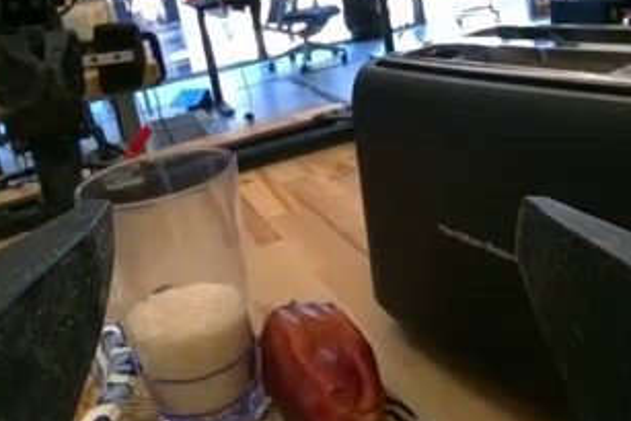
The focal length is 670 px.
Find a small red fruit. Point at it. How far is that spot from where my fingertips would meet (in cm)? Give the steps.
Where the fingertips would meet: pixel (331, 233), depth ≈ 10.9 cm
Small red fruit: pixel (319, 370), depth ≈ 32.3 cm
Forward = object depth - fingertip depth = 32.3 - 10.9 = 21.4 cm
Right of the fingertips ≈ 1.5 cm
Down from the fingertips ≈ 10.3 cm
Total distance = sqrt(forward^2 + right^2 + down^2) = sqrt(21.4^2 + 1.5^2 + 10.3^2) = 23.8 cm
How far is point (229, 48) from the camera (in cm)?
422.2
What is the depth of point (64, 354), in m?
0.085
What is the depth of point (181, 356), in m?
0.337
